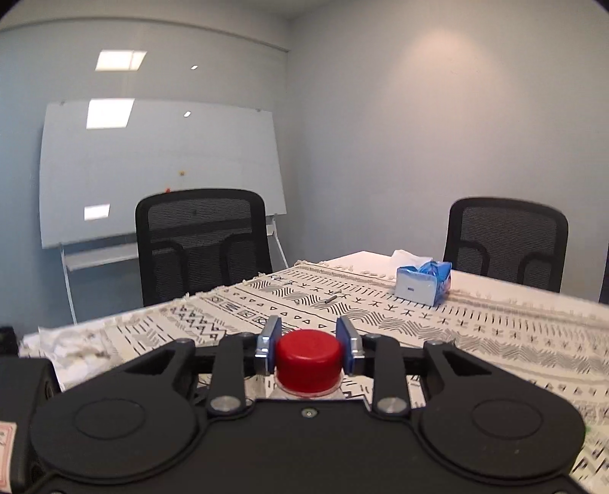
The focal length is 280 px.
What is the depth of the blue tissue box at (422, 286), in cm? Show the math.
Physical size ≈ 8.9 cm
Edge pixels: (421, 303), (424, 263)
Size in pixels = √((424 - 421)² + (303 - 263)²) = 40 px
Distance from the camera = focal length × physical size / size in pixels = 280 × 8.9 / 40 = 62.3 cm
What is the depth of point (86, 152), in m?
1.263
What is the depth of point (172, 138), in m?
1.678
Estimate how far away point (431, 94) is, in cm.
147.1
